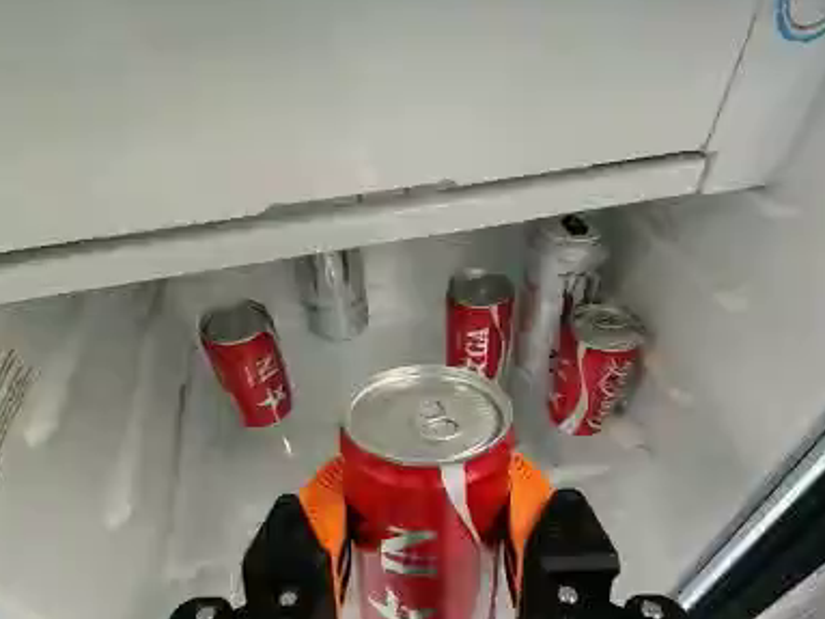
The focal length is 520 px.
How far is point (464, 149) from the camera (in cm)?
21.2
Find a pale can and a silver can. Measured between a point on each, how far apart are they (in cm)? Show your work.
Pale can: at (558, 279), depth ≈ 40.1 cm
Silver can: at (334, 294), depth ≈ 49.7 cm
Gap in the image plane ≈ 19.1 cm
Depth gap = 49.7 - 40.1 = 9.6 cm
Straight-line distance = √(gap in the image plane² + depth gap²) = √(19.1² + 9.6²) = 21.4 cm
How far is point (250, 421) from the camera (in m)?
0.448
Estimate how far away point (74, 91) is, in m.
0.162
